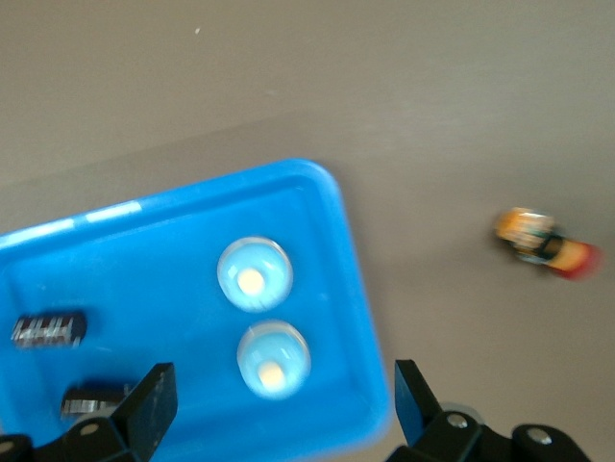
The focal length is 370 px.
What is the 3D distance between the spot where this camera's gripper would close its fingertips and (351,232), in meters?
0.20

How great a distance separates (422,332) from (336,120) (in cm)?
21.5

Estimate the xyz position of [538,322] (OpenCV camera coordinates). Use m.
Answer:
(0.225, 0.089, 0.363)

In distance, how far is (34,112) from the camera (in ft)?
1.04

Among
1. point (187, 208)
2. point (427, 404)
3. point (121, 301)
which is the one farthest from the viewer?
point (121, 301)

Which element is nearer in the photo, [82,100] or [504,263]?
[82,100]

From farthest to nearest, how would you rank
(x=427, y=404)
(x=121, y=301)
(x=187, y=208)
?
1. (x=121, y=301)
2. (x=187, y=208)
3. (x=427, y=404)

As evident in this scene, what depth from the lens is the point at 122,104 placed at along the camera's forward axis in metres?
0.32

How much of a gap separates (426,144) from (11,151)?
366 mm

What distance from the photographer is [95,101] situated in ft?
1.04

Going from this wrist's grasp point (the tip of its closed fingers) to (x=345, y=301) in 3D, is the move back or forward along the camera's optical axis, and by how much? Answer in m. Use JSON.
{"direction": "forward", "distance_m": 0.168}

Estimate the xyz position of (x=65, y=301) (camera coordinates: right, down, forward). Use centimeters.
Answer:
(-22.0, 6.2, 33.2)

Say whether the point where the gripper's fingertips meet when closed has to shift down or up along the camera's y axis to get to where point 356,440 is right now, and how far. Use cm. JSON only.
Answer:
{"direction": "down", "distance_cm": 12.9}

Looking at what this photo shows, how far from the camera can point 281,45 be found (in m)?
0.32

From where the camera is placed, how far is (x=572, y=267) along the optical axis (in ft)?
1.07

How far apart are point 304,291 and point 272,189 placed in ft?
0.32

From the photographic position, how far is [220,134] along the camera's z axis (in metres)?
0.33

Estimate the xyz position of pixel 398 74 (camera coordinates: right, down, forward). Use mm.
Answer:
(79, -141, 330)

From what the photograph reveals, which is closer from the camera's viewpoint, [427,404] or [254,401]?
[427,404]

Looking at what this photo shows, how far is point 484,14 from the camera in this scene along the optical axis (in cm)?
32.9

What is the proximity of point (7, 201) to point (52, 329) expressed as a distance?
122 mm

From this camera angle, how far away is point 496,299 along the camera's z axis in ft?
1.17

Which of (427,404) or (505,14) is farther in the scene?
(505,14)

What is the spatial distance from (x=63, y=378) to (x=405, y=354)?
321 millimetres

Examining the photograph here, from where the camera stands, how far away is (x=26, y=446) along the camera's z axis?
0.10 meters

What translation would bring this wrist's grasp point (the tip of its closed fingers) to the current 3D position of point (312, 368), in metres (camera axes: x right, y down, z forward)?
(0.014, 0.070, 0.191)

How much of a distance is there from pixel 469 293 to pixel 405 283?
0.06m
